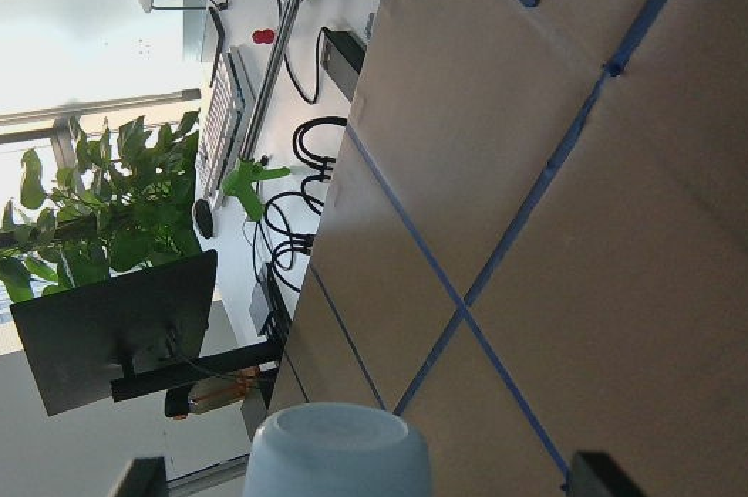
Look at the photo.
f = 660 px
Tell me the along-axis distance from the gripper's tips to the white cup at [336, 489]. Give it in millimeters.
34 mm.
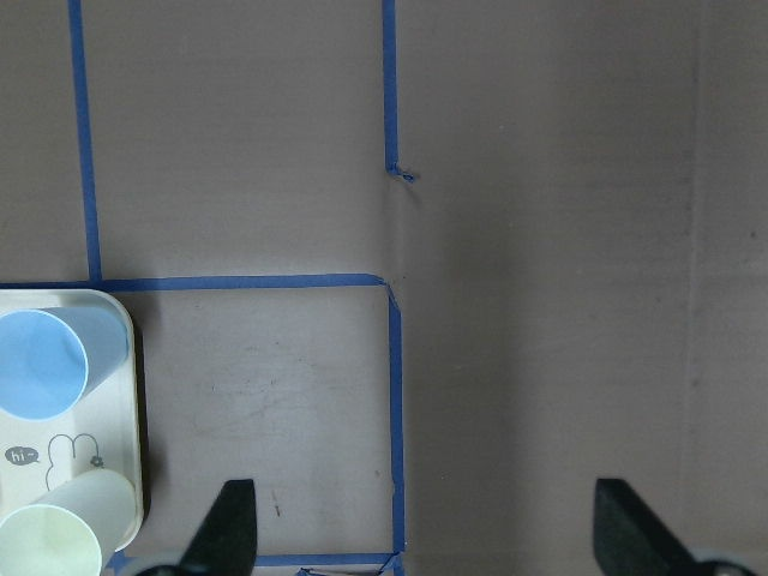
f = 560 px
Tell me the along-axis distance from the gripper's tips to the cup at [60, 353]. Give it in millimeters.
282 mm.
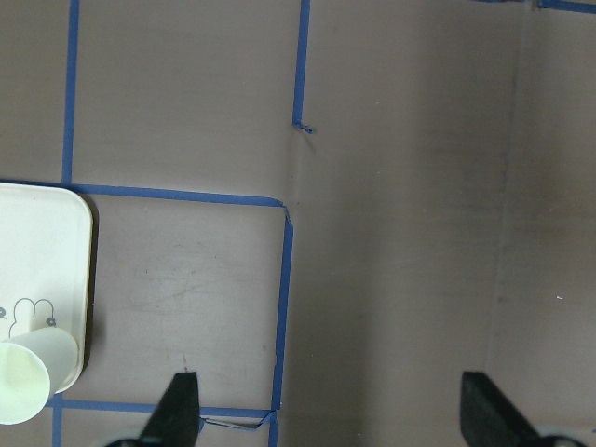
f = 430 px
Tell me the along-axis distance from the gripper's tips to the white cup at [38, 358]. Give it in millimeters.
219 mm.
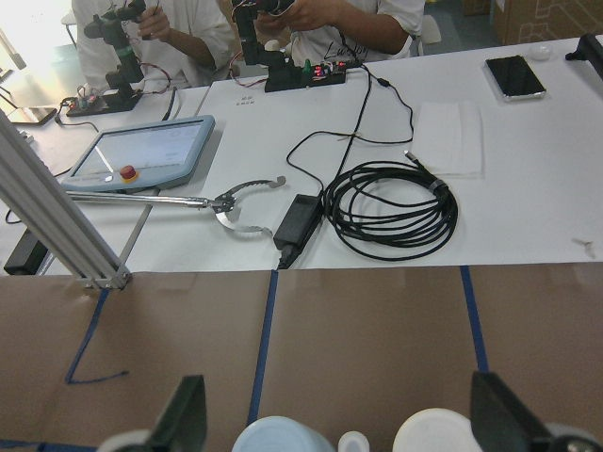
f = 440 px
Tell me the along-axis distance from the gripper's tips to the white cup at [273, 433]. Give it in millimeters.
115 mm.
